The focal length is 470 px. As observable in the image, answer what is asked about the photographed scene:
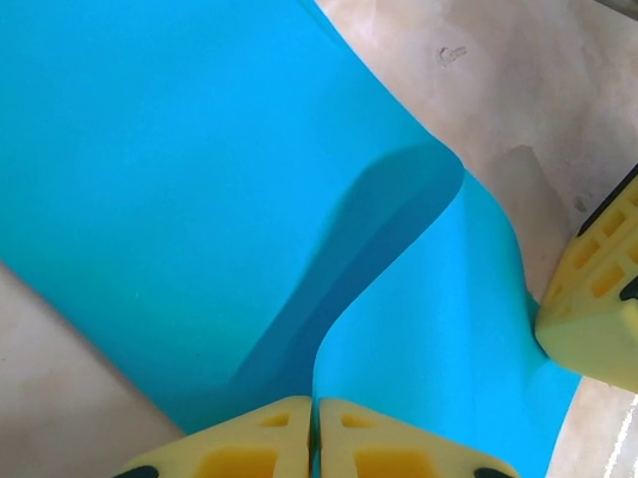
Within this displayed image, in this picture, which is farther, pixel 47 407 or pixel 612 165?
pixel 612 165

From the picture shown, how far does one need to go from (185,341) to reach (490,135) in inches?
4.37

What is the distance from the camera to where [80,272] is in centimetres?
8.5

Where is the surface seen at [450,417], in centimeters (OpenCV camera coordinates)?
(3.3, 4.6, 11.9)

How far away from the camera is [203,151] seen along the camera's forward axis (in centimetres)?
9.9

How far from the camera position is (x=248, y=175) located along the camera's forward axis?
10.4 centimetres

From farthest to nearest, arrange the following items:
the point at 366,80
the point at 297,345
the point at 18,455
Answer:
1. the point at 366,80
2. the point at 297,345
3. the point at 18,455

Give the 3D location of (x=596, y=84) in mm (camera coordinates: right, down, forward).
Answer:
(107, -60, 181)

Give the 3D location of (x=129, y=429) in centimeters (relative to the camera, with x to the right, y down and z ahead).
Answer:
(-3.6, 3.6, 8.8)

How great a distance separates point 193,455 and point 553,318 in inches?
4.25

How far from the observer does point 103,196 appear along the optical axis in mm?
89

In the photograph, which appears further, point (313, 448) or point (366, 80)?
point (366, 80)

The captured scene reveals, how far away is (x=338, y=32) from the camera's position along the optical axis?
0.406 feet

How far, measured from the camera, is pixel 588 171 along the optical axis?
170 millimetres

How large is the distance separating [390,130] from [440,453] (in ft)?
0.275

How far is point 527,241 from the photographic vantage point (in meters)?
0.149

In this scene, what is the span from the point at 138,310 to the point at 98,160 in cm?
3.0

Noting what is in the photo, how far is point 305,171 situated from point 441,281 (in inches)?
1.88

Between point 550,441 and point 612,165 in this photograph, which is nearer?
point 550,441

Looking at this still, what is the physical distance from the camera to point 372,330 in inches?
4.46

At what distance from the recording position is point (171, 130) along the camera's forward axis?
97 mm

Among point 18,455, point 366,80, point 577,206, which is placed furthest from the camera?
point 577,206

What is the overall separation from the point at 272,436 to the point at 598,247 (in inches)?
4.48
